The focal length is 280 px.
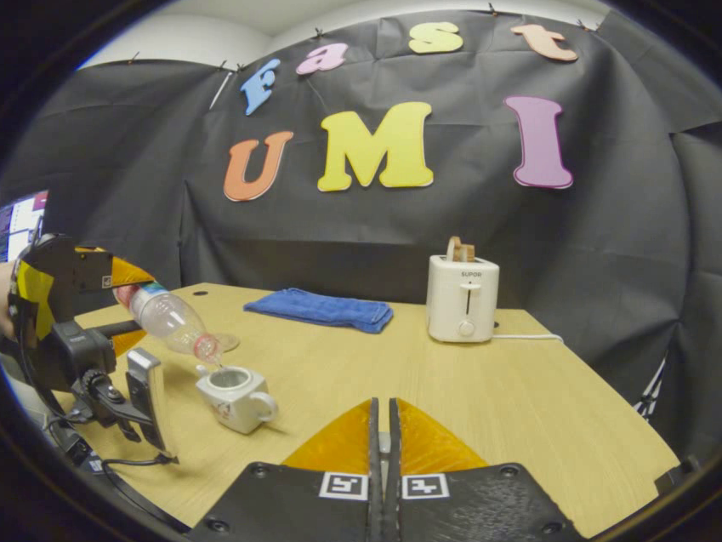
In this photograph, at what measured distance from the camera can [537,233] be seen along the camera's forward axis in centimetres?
54.4

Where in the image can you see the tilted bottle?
[173, 319]

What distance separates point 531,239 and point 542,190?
14.3 cm

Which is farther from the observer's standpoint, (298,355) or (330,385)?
(298,355)

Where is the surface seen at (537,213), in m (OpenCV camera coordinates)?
(0.413, -0.163, 0.530)

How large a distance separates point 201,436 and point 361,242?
63.3 cm

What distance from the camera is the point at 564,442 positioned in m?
0.154

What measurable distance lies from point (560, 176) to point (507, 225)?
0.659 ft

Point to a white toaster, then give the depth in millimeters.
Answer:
(463, 299), 440 millimeters

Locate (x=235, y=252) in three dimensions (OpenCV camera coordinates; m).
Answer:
(-0.469, -0.082, 0.925)

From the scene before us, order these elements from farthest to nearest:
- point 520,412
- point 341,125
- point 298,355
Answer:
point 341,125
point 298,355
point 520,412

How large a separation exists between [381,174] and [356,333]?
1.577 feet

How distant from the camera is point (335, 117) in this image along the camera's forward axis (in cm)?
74.6

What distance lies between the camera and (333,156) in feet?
2.489

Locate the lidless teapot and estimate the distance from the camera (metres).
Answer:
(236, 392), 0.202 metres

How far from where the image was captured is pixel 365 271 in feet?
2.437

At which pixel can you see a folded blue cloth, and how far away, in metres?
[320, 309], 0.617 metres

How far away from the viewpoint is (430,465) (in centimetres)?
7.0

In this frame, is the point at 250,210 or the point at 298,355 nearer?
the point at 298,355

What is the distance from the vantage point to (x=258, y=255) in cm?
88.0

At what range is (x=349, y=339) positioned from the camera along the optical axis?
19.29 inches
